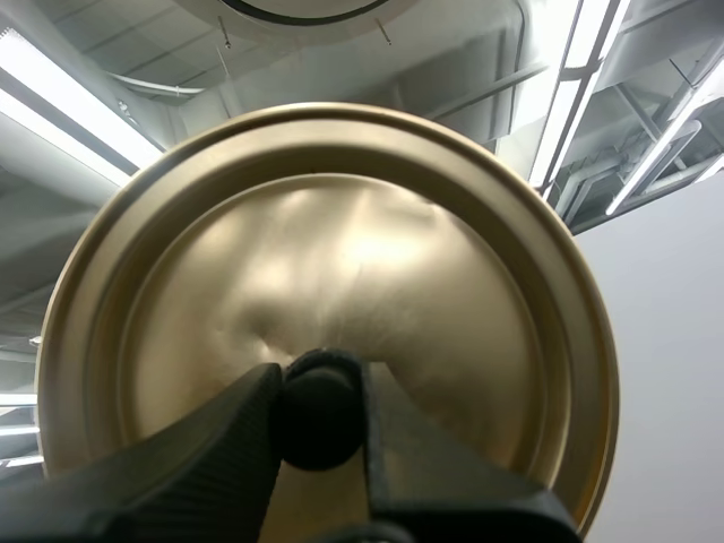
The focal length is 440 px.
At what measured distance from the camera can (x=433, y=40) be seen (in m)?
2.066

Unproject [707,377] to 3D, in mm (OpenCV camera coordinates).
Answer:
(325, 103, 419)

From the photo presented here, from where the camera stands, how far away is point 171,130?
7.765 ft

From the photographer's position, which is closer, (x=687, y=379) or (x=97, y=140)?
(x=687, y=379)

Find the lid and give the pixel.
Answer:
(339,225)

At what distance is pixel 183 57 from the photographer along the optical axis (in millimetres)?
2133

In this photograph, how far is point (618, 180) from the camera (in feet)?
13.322

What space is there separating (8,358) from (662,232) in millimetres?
4346

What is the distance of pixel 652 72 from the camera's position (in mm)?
2891

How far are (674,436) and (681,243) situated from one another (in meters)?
0.196

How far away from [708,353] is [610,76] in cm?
245.9

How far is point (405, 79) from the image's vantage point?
2.262 meters

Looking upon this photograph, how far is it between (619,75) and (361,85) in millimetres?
1418

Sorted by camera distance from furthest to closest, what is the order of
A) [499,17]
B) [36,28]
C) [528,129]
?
1. [528,129]
2. [499,17]
3. [36,28]

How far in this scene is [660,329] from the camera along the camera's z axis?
44.1 centimetres

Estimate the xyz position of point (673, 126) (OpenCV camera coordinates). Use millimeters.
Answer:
(2080, -991, 2983)

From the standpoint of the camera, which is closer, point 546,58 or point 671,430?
point 671,430

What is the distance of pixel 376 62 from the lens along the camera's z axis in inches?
84.20
